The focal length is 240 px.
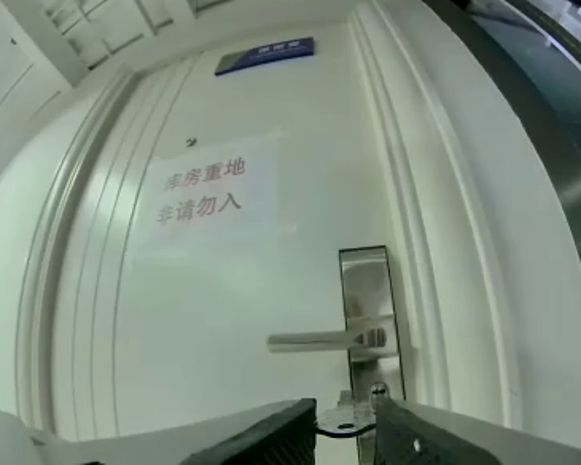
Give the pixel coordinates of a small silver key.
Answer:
[346, 419]

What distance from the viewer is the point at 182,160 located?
1.719 feet

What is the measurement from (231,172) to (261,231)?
0.150 m

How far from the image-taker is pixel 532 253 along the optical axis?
22.9 centimetres

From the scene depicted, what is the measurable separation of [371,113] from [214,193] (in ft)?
1.083

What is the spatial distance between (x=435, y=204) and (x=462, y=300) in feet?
0.437

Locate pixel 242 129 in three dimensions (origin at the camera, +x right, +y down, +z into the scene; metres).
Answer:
(-0.104, -0.219, 0.515)

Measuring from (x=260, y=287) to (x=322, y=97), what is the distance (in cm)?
41.9

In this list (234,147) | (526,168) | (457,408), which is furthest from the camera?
(234,147)

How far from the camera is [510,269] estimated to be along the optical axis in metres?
0.229

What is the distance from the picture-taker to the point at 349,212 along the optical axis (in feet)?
1.196

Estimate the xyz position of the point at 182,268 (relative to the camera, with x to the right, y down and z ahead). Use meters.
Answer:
(-0.185, 0.056, 0.400)

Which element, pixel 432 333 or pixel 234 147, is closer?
pixel 432 333

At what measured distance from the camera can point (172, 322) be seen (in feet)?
1.189

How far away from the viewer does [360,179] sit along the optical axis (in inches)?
15.21

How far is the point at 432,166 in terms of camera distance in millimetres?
314

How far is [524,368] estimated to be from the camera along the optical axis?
16.9 centimetres

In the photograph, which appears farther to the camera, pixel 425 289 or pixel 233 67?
pixel 233 67
